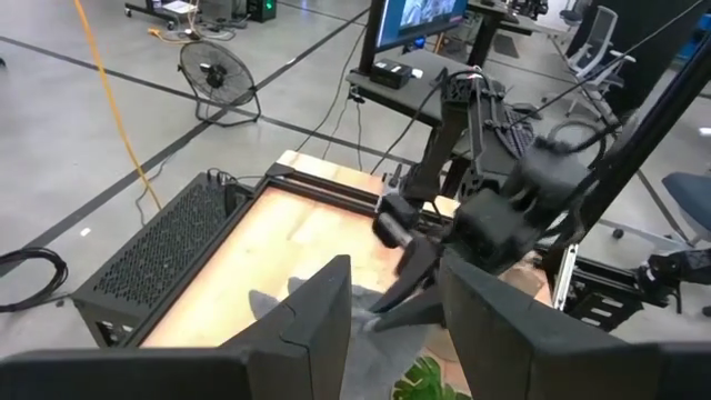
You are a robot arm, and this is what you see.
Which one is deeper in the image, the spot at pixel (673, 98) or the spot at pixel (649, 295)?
The spot at pixel (649, 295), I'd say.

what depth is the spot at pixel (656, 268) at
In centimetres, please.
Estimated at 84.4 centimeters.

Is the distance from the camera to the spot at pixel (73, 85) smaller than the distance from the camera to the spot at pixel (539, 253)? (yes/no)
No.

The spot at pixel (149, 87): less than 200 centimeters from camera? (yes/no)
No.

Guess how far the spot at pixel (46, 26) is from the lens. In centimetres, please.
It's about 357.9 centimeters away.

